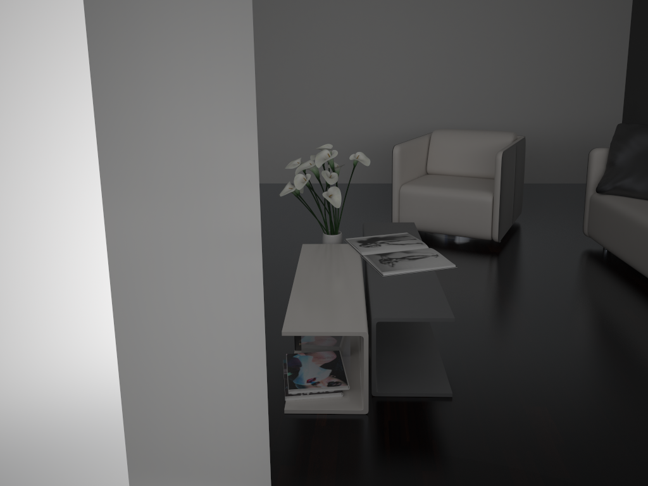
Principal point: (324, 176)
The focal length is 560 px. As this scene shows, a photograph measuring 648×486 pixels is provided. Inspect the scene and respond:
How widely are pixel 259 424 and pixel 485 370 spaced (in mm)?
2269

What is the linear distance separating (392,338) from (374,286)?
34 centimetres

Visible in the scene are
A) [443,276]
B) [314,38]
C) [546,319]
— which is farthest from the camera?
[314,38]

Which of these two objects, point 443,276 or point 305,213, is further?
point 305,213

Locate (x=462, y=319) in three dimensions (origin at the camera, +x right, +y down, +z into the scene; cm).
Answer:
(67, 69, 270)

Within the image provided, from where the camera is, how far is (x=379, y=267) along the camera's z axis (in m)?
2.48

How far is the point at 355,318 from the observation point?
2.01 metres

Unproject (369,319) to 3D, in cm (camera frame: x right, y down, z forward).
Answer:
(18, 57, 220)

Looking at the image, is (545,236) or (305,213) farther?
(305,213)

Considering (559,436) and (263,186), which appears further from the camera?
(263,186)

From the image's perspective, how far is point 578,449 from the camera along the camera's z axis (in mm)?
1774

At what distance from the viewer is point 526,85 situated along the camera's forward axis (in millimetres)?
5548

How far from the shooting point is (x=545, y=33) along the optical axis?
5.44 meters

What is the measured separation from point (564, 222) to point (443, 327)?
2.16m

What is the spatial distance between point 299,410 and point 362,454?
0.30 metres

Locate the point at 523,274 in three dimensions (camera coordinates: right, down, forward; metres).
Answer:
(1.16, 0.57, 3.26)

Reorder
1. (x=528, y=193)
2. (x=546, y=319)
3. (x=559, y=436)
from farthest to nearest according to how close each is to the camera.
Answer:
(x=528, y=193) > (x=546, y=319) > (x=559, y=436)

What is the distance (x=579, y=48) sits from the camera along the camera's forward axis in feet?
17.9

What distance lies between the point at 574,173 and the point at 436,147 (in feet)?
6.98

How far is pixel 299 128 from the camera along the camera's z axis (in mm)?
5805

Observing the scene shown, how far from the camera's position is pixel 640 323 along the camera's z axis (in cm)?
262

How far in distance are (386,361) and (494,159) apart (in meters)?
2.31

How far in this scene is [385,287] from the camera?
7.51 feet
